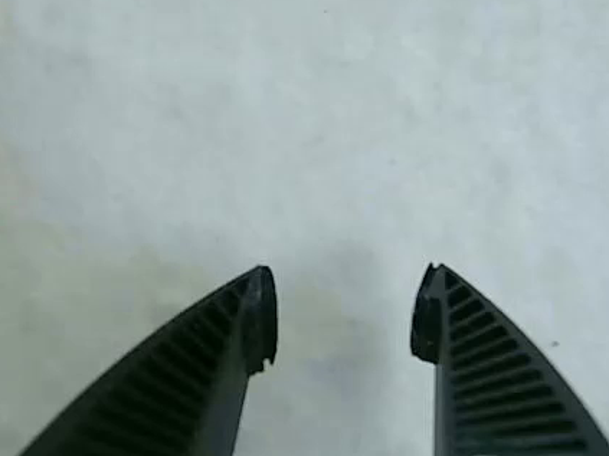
[request] How far is the spot at 321,22 from me, looking through this camera (inches)? Answer in JSON.
[reply] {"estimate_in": 8.0}
[request] Does the spot at 565,49 fall at a range of less than 17 in from the camera? Answer in JSON.
[reply] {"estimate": true}
[request] Roughly how far is the spot at 285,445 from the spot at 565,49 in the actual scene (inches)? Answer in JSON.
[reply] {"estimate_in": 6.0}
[request] Are the camera and the spot at 267,253 separated by more than 11 in? Answer in JSON.
[reply] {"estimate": false}
[request] Please give distance of the spot at 98,97 from the spot at 267,253. I need it in inches. Answer in JSON.
[reply] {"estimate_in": 2.7}
